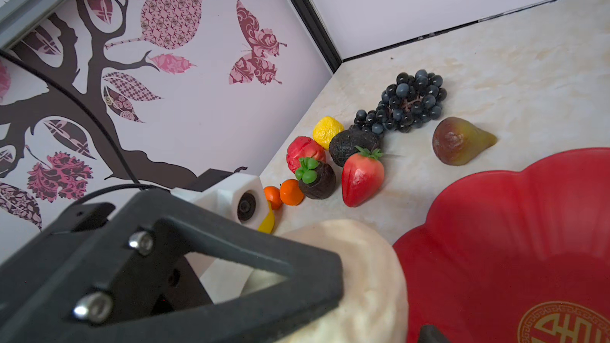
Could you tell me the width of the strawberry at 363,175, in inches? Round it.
I'd put it at 2in.
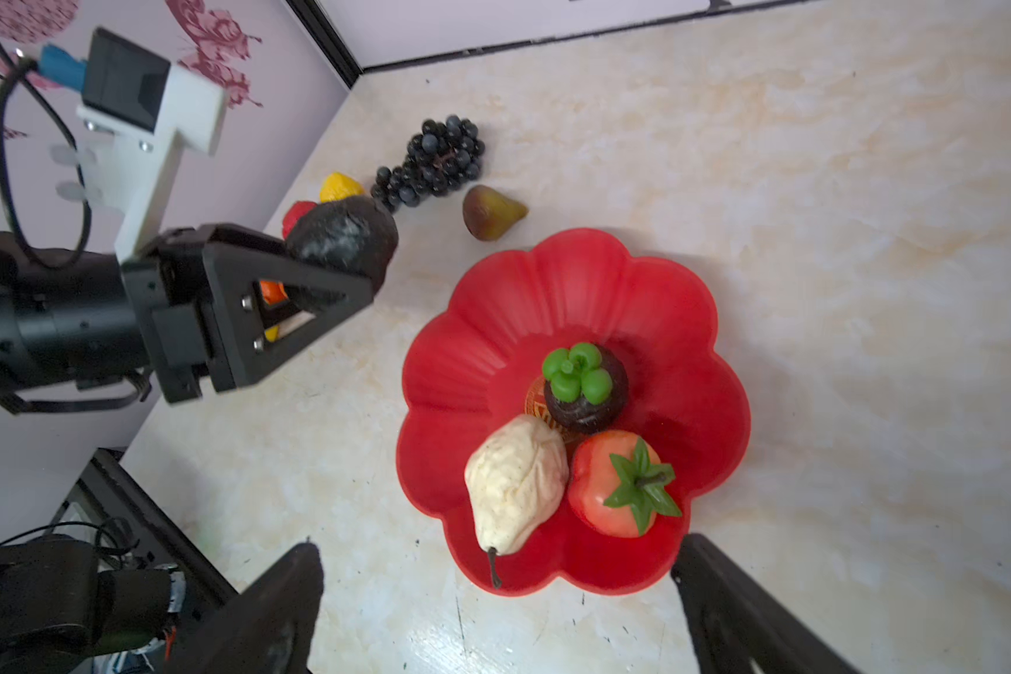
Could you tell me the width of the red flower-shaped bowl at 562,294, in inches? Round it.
I'd put it at 9in.
